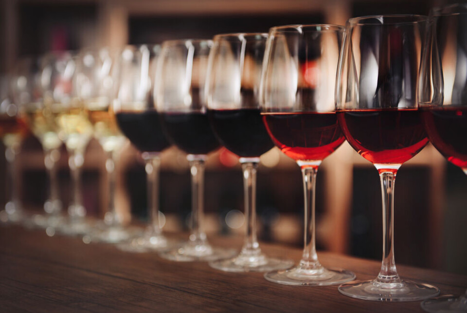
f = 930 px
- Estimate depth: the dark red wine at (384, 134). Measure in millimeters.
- 705 millimeters
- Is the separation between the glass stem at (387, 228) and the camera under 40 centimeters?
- No
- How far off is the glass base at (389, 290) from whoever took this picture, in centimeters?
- 69.9 centimeters
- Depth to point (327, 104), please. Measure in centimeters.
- 75.9 centimeters
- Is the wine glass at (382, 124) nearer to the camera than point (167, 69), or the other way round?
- The wine glass at (382, 124)
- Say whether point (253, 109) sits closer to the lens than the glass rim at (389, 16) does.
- No
